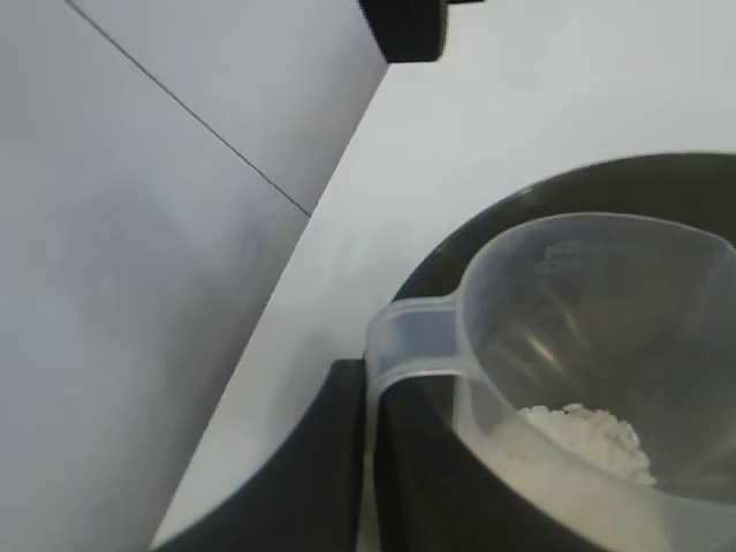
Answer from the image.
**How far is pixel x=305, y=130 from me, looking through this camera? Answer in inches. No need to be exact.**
21 inches

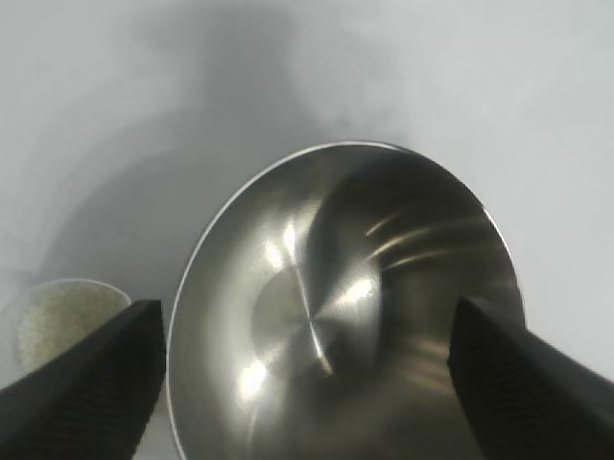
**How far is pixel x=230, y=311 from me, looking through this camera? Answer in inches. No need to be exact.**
12 inches

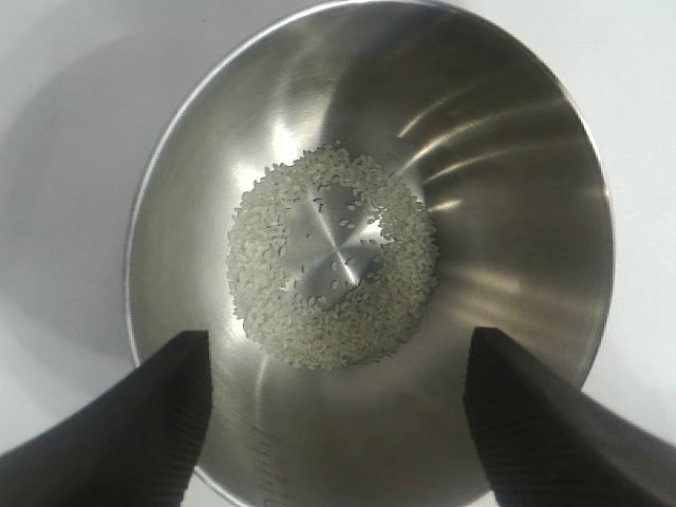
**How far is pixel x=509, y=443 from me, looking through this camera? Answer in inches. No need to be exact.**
4 inches

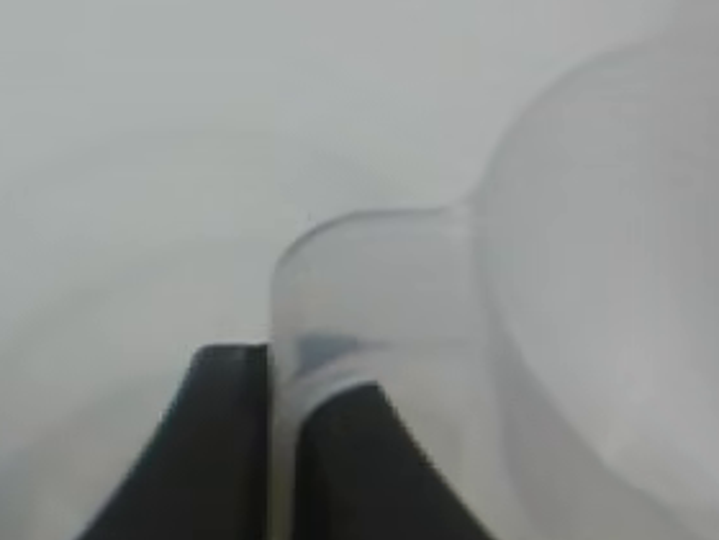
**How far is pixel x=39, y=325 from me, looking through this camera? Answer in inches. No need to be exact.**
8 inches

